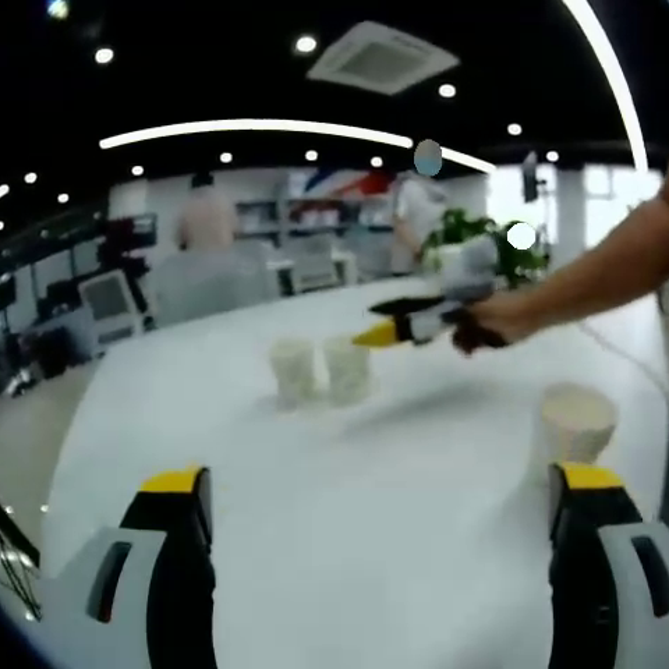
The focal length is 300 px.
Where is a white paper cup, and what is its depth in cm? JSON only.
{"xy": [290, 354], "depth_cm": 38.8}
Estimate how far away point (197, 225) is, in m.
1.818
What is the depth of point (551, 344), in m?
0.564
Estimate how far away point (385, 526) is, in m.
0.217
